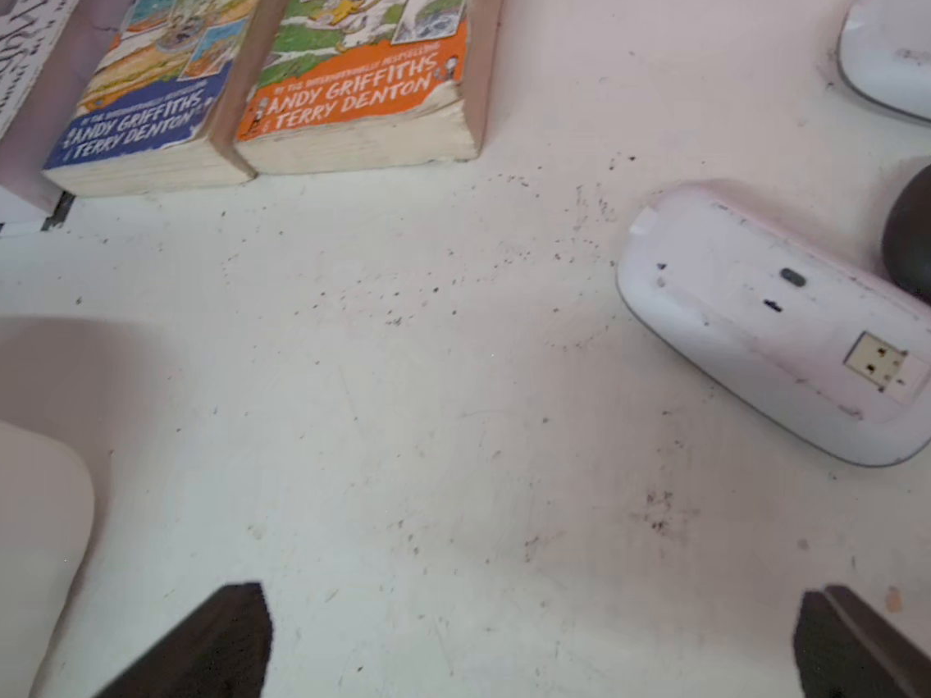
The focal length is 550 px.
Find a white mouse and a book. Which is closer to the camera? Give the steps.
White mouse: at (812, 338), depth ≈ 17.5 cm
Book: at (151, 133), depth ≈ 29.2 cm
Compare the depths: 17.5 < 29.2
Closer to the camera: white mouse
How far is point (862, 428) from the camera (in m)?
0.163
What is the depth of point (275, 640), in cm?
20.3
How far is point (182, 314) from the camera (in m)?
0.278
